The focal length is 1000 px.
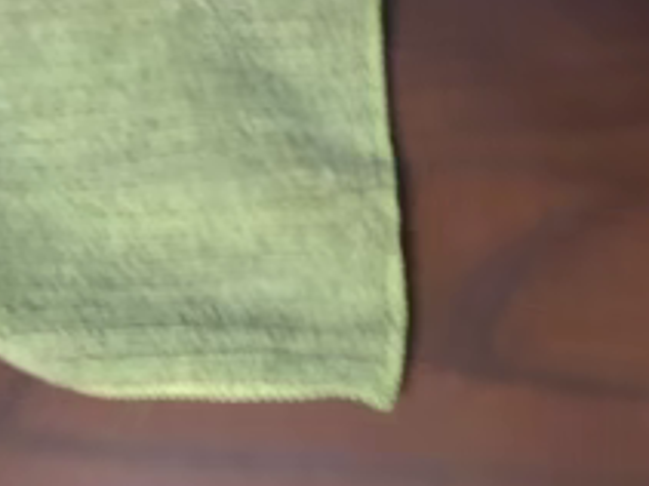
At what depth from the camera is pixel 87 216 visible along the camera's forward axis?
0.963 feet

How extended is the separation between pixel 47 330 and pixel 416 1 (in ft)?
0.45

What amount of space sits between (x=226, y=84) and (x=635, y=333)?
127 mm

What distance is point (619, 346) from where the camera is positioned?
263 millimetres

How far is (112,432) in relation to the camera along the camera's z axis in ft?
0.94

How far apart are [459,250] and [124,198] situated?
9.6 cm

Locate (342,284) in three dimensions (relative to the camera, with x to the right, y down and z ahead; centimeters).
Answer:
(0.4, 1.2, 27.6)

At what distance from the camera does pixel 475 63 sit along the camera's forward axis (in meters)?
0.28

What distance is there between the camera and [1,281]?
0.960 feet

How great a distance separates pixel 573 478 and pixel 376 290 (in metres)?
0.07

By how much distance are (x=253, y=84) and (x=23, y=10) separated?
0.259 feet

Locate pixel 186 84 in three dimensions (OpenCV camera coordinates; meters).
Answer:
(-0.041, -0.045, 0.291)

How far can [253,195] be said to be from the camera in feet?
0.93

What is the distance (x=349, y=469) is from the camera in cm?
27.1

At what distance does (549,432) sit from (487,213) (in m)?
0.06

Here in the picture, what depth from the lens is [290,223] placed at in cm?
28.1

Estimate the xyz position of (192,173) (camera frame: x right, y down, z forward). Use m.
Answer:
(-0.038, -0.020, 0.288)

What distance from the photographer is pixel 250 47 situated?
11.39 inches
